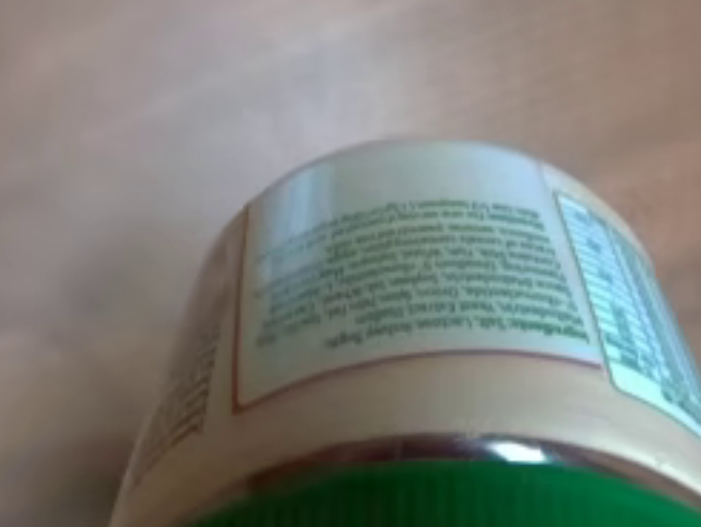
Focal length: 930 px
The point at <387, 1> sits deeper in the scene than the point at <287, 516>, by 361 mm.
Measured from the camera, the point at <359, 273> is 92 mm away.
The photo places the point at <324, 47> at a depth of 427 mm.
